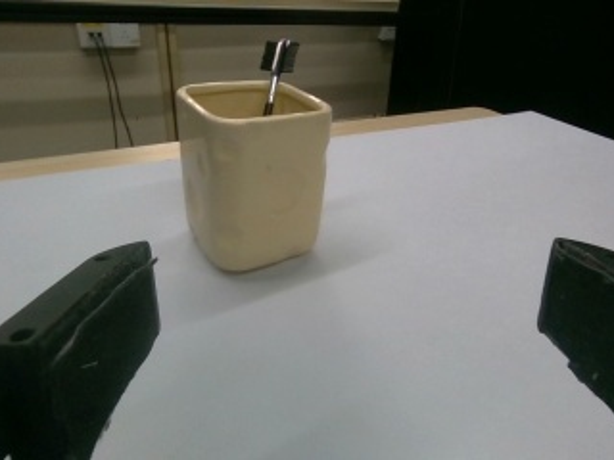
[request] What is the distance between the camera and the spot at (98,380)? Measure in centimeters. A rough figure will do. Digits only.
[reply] 7
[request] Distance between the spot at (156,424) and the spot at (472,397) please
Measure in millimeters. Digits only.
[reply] 160
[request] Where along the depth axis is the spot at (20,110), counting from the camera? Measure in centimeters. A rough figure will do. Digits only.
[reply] 123
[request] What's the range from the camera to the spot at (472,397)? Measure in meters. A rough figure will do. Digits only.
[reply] 0.22
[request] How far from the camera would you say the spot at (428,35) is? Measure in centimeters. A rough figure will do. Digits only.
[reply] 140
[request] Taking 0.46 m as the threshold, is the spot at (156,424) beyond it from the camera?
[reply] no
